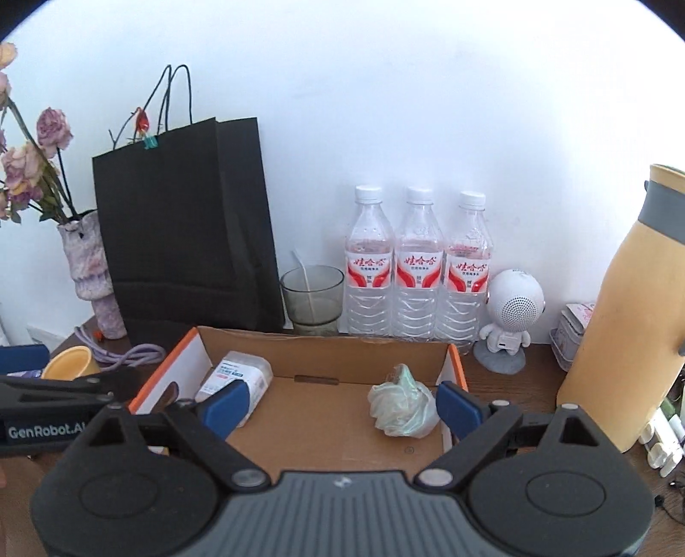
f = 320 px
<question>Ranking the spot at pixel (93, 295) and the spot at pixel (418, 253) by distance from the camera, which comes out farther? Answer in a sentence.</question>
<answer>The more distant is the spot at pixel (93, 295).</answer>
<question>Ranking the spot at pixel (543, 270) and the spot at pixel (249, 510) by distance from the camera, which comes out farther? Answer in a sentence.</question>
<answer>The more distant is the spot at pixel (543, 270).</answer>
<question>Checking: how far is the spot at pixel (402, 265) from my camera right now, in centimeters? Round it. Tell me briefly.</question>
<answer>About 38 centimeters from the camera.</answer>
<question>I need the actual distance from the spot at pixel (249, 510) to the spot at pixel (543, 270), not the on-screen one. Report lengths in centimeters. Round it. Tell me briefly.</question>
<answer>Close to 48 centimeters.</answer>
<question>What's the depth to the spot at pixel (336, 413), in centimeters? Round it. Tell me briefly.</question>
<answer>Close to 36 centimeters.</answer>
